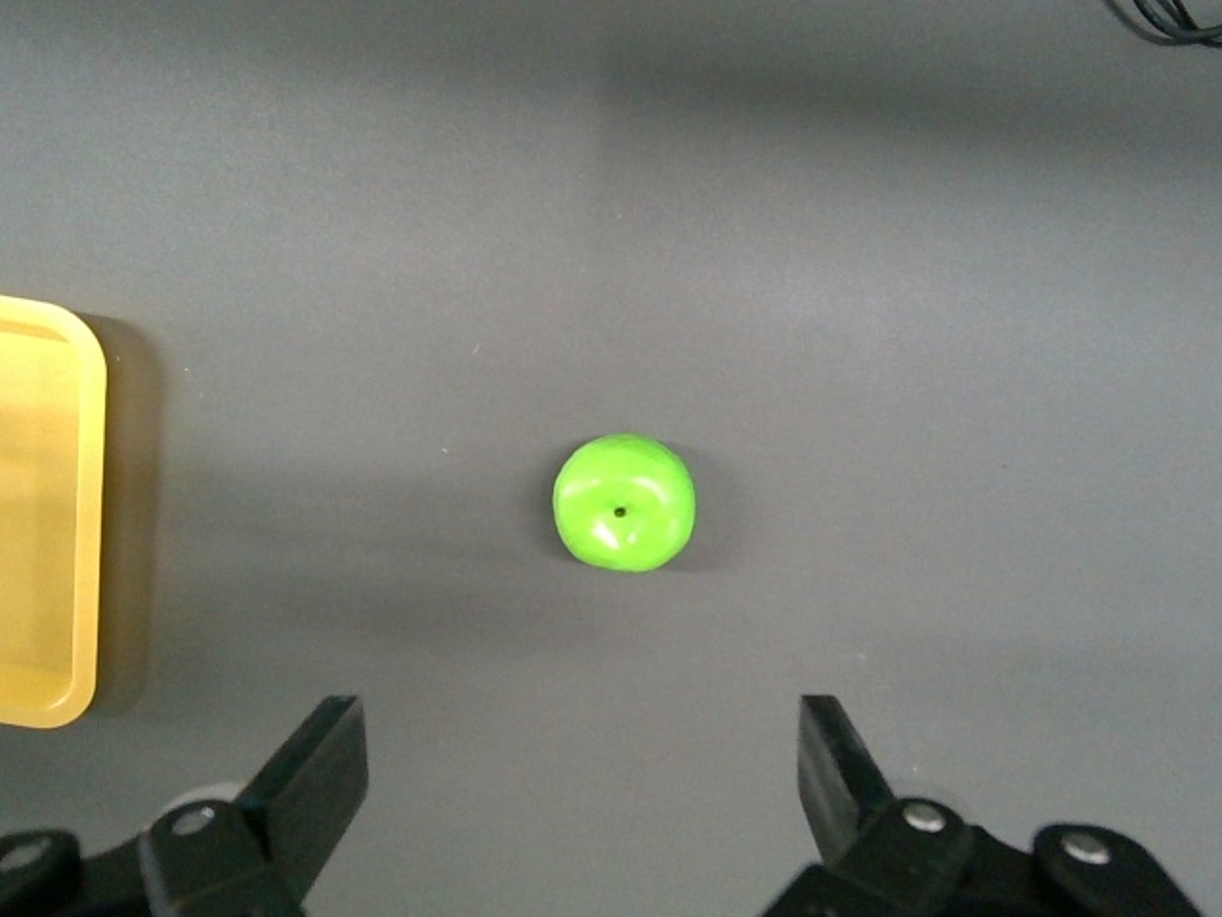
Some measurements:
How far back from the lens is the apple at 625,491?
37.9 centimeters.
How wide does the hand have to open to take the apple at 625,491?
7.5 centimeters.
